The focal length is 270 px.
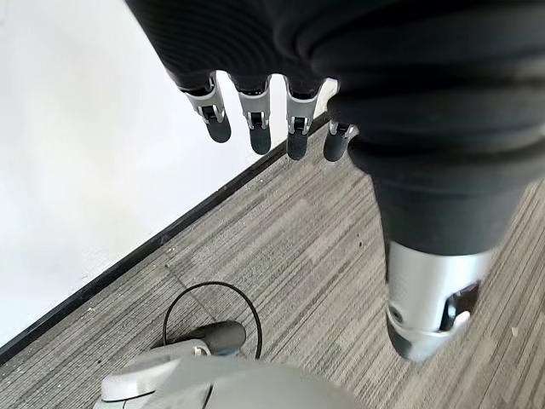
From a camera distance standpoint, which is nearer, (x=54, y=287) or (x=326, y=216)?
(x=54, y=287)

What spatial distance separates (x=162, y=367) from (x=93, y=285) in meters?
0.371

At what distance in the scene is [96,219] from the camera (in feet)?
1.382

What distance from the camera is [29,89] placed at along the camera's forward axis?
0.793ft

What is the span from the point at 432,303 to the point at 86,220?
0.475 metres

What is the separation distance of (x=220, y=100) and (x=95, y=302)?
21.12 inches

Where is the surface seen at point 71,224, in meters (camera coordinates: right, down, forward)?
(-0.303, 0.008, 0.393)

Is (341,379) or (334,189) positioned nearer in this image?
(341,379)

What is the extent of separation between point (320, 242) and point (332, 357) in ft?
0.869

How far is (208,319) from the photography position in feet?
1.818

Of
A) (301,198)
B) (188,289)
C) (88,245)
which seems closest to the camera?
(88,245)

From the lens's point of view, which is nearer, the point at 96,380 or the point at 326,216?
the point at 96,380

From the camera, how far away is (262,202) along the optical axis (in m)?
0.669

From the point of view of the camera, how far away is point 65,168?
324mm

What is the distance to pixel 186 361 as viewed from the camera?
0.231m

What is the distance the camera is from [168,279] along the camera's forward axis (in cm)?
55.9

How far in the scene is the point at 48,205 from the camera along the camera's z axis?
1.132 feet

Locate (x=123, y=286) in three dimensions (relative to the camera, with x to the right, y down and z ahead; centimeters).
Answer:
(-30.8, 13.5, 53.4)

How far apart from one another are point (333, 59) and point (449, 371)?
863mm

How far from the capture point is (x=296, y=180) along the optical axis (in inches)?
28.25

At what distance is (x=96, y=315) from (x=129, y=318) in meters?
0.056

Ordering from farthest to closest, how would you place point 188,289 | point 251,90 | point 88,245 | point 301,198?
point 301,198 > point 188,289 > point 88,245 > point 251,90

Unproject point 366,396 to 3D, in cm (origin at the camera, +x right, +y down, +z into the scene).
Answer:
(19.8, 39.9, 60.1)
